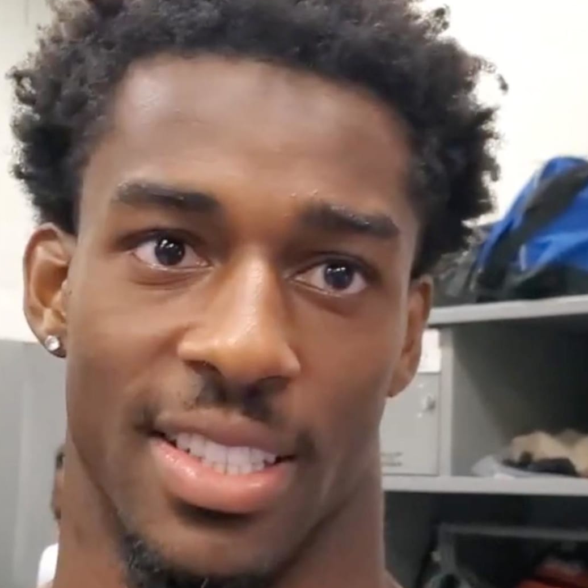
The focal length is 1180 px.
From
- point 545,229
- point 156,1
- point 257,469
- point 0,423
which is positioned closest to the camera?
point 257,469

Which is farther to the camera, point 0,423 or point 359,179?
point 0,423

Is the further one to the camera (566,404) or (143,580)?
(566,404)

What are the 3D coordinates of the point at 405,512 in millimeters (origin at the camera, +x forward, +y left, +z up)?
(1931, -183, -361)

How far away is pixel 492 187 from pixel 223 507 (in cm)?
37

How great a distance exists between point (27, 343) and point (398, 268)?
2094 mm

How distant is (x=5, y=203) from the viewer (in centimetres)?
269

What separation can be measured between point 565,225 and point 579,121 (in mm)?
537

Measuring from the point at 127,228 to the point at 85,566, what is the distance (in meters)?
0.20

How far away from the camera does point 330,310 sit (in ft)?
2.14

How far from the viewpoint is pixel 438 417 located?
66.7 inches

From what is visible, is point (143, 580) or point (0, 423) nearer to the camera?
point (143, 580)

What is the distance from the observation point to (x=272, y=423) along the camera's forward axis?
2.00 ft

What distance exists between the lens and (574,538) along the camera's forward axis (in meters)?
1.82

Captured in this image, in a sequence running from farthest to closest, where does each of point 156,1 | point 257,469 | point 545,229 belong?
1. point 545,229
2. point 156,1
3. point 257,469

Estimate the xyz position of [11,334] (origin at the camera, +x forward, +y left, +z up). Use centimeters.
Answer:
(266, 64, -9)

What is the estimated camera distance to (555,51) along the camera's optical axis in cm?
218

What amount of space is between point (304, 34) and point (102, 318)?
0.20 m

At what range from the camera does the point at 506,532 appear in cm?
188

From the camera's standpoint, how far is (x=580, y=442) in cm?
164

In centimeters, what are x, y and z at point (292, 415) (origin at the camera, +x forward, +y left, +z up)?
(62, 0, -6)

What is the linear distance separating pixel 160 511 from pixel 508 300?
1.09 m

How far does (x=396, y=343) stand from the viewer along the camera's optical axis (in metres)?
0.68
